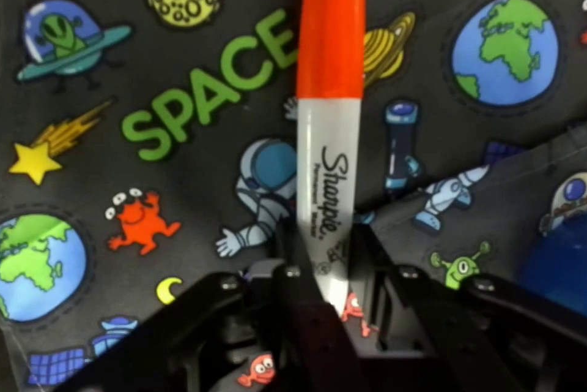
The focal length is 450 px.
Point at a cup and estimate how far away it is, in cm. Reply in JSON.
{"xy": [584, 273], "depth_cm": 16.1}
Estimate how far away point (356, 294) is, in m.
0.158
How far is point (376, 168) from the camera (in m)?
0.172
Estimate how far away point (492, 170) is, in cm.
17.1
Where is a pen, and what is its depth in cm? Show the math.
Position in the image: (329, 131)
Edge pixels: (297, 149), (357, 153)
Size in the image = sqrt((357 - 297)^2 + (153 - 149)^2) = 60 px
True size: about 2.1 cm
Distance from the camera = focal length * true size / size in the image = 450 * 2.1 / 60 = 15.8 cm
